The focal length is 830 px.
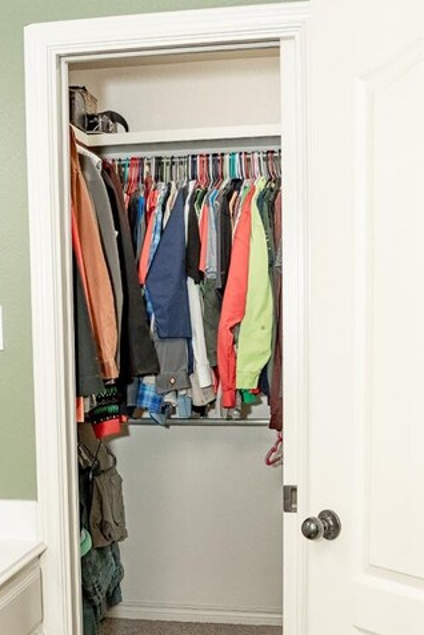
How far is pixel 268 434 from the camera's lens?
360 centimetres

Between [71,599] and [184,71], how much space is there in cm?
231

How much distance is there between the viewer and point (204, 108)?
359 cm

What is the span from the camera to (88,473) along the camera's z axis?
3.35 meters

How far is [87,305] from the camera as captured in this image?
242 centimetres

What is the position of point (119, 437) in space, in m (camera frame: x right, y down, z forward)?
(-0.42, 0.54, 3.67)

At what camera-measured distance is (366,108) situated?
5.86ft

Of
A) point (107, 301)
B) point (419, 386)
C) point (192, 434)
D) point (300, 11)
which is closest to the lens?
point (419, 386)

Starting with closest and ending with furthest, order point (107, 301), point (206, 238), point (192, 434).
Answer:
point (107, 301) → point (206, 238) → point (192, 434)

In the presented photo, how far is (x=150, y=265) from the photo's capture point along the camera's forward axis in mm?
3071

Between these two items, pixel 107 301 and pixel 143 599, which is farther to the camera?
pixel 143 599

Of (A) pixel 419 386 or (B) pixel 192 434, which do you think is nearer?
(A) pixel 419 386

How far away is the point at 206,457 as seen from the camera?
3.61 metres

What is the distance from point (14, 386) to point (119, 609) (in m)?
1.91

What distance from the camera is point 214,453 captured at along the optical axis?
11.8 ft

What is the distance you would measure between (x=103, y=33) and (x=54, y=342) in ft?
2.56

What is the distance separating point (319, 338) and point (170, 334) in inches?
50.1

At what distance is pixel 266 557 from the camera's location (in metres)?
3.57

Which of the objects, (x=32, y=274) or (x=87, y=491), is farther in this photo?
(x=87, y=491)

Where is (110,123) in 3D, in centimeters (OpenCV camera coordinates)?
(-41, -77, 338)

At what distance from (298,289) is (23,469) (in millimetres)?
868

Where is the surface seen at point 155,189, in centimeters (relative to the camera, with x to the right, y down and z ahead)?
(-22, -48, 318)

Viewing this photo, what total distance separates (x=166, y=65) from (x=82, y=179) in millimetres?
1251
